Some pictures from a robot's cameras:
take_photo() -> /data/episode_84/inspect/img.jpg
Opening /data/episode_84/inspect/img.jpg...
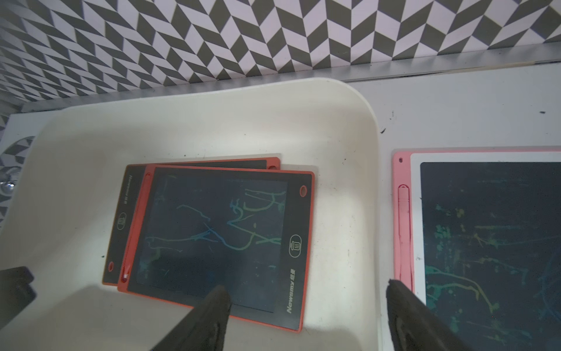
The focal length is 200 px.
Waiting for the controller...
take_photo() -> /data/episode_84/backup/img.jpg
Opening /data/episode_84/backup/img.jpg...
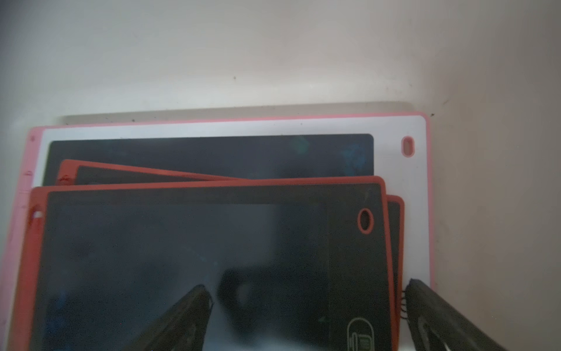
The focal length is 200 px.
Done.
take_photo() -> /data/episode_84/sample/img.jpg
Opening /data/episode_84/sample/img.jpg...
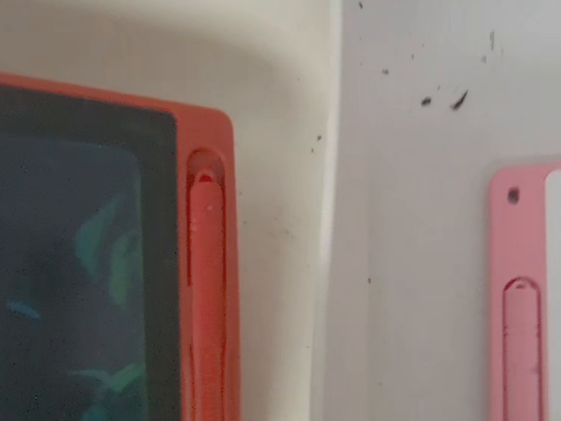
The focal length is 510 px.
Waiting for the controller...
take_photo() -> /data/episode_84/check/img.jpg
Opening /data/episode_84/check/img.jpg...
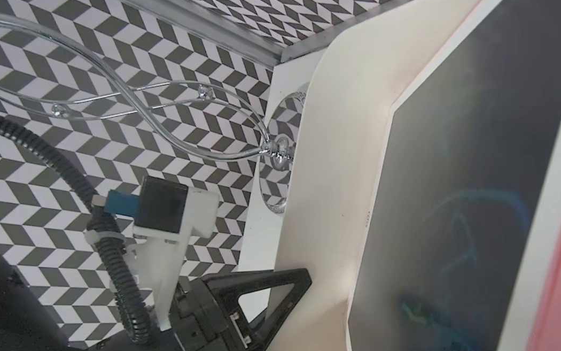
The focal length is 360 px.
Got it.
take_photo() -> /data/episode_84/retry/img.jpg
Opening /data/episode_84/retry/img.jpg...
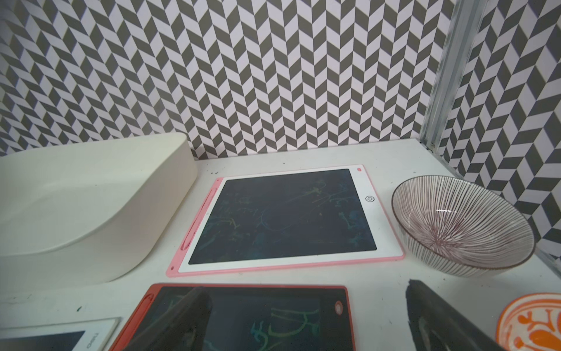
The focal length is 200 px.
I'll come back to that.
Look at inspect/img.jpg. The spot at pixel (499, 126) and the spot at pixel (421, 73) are 9.3cm apart.
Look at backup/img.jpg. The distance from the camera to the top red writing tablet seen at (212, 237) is 11.3cm.
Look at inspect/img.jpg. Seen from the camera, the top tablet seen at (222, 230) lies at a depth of 21.6cm.
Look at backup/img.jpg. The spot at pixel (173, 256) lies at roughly 11.5cm from the camera.
